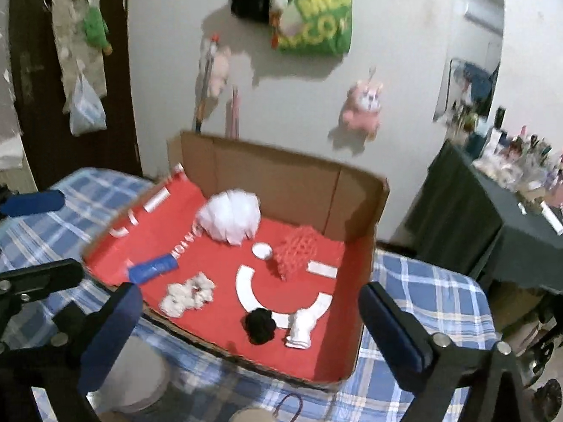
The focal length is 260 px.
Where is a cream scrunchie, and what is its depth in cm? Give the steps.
Location: (189, 293)
Opposite edges: (181, 283), (192, 309)
Size in pixels = sqrt((192 - 181)^2 + (309 - 283)^2) = 28 px
True size ≈ 3.5 cm
Depth = focal length * true size / size in pixels = 260 * 3.5 / 28 = 32.5 cm
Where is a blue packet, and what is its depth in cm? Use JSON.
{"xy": [152, 270], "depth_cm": 34.7}
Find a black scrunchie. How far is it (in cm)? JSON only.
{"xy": [259, 325], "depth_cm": 27.6}
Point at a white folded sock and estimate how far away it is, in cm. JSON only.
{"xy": [302, 329], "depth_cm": 27.9}
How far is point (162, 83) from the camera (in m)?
1.38
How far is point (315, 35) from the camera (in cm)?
83.8
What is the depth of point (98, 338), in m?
0.07
